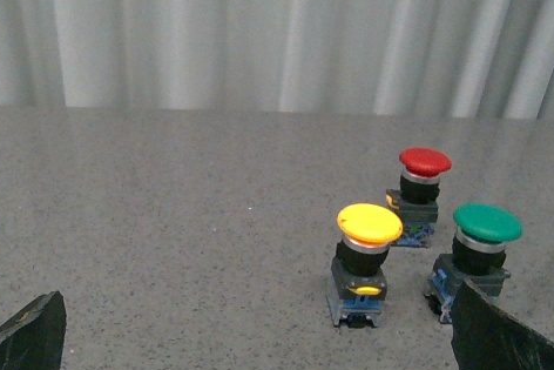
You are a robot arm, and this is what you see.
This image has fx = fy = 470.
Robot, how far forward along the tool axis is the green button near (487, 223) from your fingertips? 15.5 centimetres
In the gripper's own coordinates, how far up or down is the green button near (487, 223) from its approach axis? 7.8 centimetres down
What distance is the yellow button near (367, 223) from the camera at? 27.8 centimetres
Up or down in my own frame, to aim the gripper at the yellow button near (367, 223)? down
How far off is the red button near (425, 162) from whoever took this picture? 35.1 centimetres
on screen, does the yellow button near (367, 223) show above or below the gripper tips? above
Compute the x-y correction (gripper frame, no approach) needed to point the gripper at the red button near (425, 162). 15.6 centimetres to the right, then 7.9 centimetres down
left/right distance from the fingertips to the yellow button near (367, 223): 8.7 centimetres to the right
